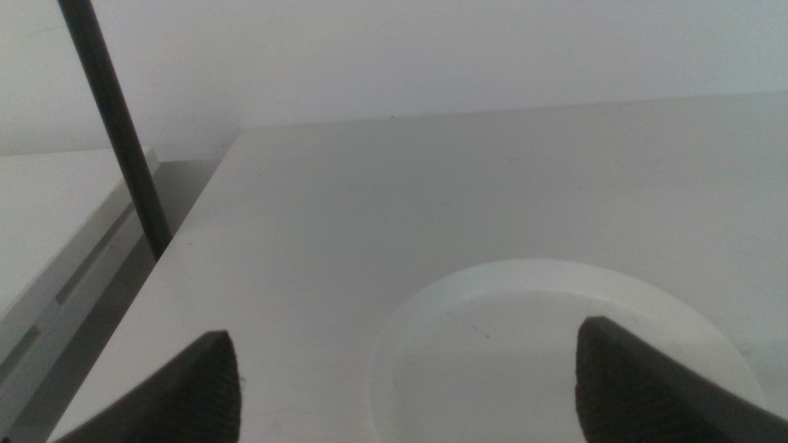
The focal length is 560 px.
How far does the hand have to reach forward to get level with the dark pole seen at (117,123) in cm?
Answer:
28.8 centimetres
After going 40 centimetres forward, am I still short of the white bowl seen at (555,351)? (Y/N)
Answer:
N
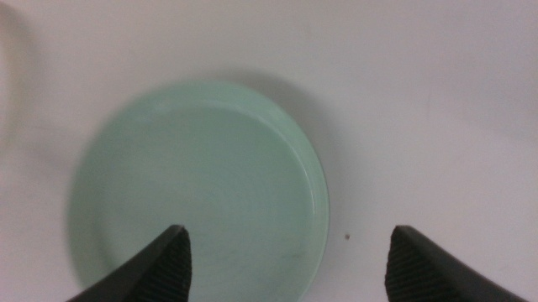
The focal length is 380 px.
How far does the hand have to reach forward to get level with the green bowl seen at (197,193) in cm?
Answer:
16.1 centimetres
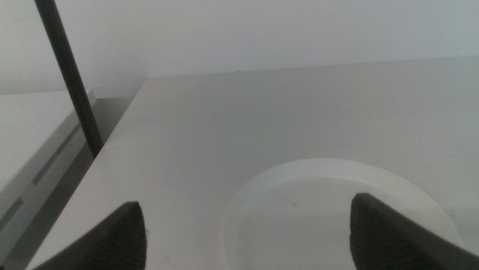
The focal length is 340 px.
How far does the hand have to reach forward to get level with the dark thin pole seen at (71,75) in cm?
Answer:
28.9 centimetres
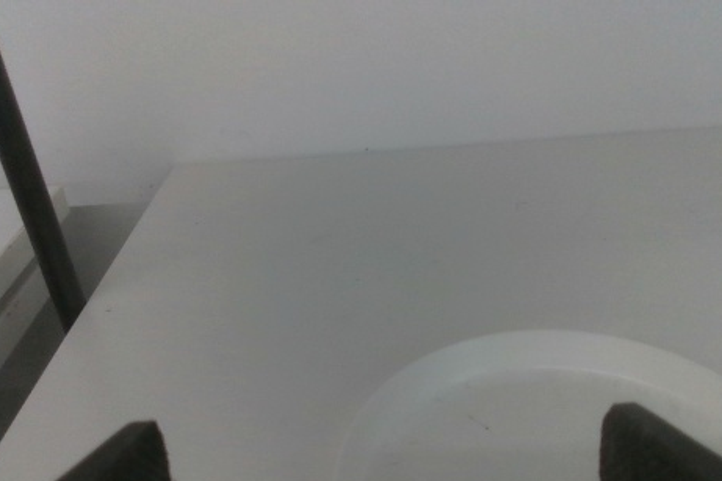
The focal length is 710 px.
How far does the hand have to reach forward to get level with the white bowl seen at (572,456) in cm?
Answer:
15.7 centimetres
